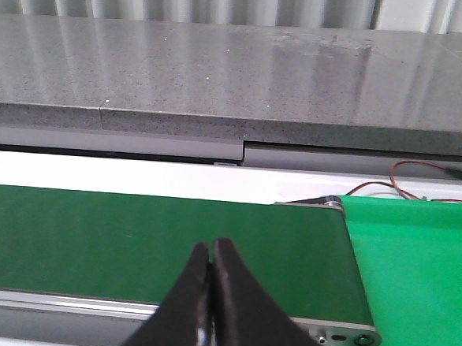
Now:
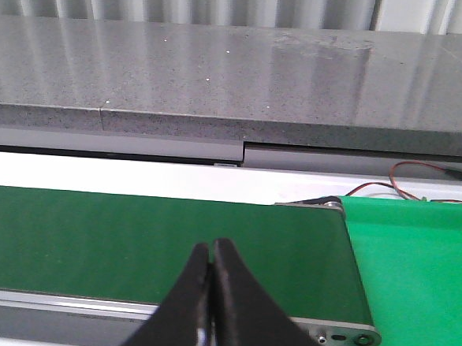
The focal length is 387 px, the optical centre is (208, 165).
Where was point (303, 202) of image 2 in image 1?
[304, 201]
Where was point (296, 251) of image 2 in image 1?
[296, 251]
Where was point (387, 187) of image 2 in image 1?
[387, 186]
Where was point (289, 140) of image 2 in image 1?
[289, 139]
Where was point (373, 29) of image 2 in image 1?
[373, 28]
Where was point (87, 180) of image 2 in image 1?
[87, 179]
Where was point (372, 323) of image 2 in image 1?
[372, 323]
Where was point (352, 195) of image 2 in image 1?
[353, 194]
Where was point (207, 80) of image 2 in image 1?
[207, 79]
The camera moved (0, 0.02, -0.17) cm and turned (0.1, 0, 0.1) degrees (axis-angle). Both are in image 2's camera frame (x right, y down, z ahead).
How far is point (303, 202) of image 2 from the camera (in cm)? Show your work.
Same point in image 1: (304, 201)
Lens distortion: small
Without the rotation = (304, 201) rotated by (-0.1, 0, -0.1) degrees = (304, 202)
Parallax in x = 304 - 303 = 1 px, too small to triangulate
Depth ≈ 46.1 cm
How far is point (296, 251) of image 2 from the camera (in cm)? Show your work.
Same point in image 1: (296, 251)
Lens distortion: small
Without the rotation = (296, 251) rotated by (-0.1, 0, -0.1) degrees = (296, 252)
Parallax in y = 252 - 251 = 1 px, too small to triangulate
Depth ≈ 38.5 cm
